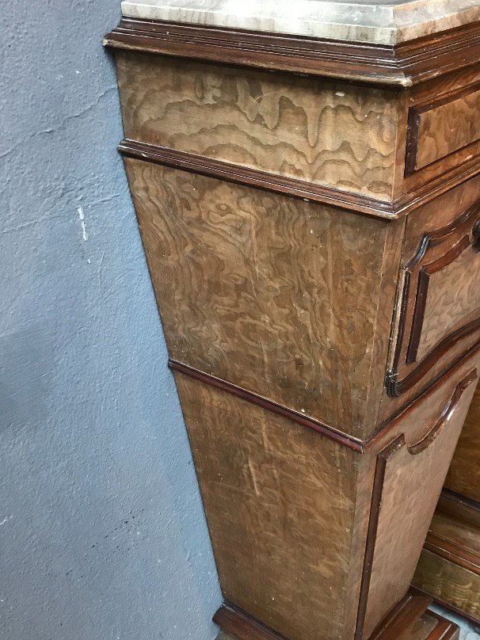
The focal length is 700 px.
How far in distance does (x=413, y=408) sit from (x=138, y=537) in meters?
0.48

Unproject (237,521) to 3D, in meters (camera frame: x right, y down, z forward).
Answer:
(0.00, 0.33, 1.13)

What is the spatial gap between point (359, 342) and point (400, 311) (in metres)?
0.06

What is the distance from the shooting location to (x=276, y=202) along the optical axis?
30.1 inches

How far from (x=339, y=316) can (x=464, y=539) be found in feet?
3.05

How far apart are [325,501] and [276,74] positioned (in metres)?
0.56

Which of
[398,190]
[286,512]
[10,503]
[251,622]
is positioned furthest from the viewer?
[251,622]

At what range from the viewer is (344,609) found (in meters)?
1.05

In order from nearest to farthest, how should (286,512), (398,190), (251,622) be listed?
(398,190)
(286,512)
(251,622)

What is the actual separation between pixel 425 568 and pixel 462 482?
0.22m

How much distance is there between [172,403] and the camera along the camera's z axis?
3.48 feet

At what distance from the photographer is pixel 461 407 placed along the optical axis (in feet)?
3.64

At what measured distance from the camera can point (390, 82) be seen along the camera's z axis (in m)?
0.61

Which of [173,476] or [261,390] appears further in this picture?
[173,476]

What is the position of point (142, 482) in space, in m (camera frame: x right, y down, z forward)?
(-0.15, 0.25, 1.06)

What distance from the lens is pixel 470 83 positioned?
71cm

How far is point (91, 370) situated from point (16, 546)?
0.25 m

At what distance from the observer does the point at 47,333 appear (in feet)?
2.79

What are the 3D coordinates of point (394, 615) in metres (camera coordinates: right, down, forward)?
(0.30, 0.56, 1.28)

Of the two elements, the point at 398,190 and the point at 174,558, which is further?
the point at 174,558

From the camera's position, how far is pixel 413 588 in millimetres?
1348

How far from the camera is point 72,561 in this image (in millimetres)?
972

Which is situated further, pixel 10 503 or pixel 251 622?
pixel 251 622
